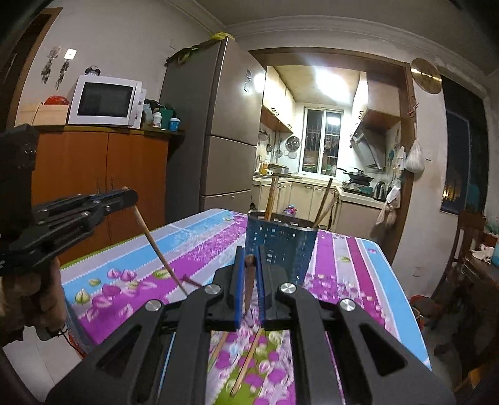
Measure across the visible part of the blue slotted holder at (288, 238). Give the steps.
Actual size ≈ 14.0 cm
Edges: (245, 238), (311, 254)
Size in pixels = √((311 − 245)² + (254 − 238)²) = 68 px
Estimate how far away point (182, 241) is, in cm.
53.9
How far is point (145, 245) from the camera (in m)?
0.471
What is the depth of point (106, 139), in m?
0.658
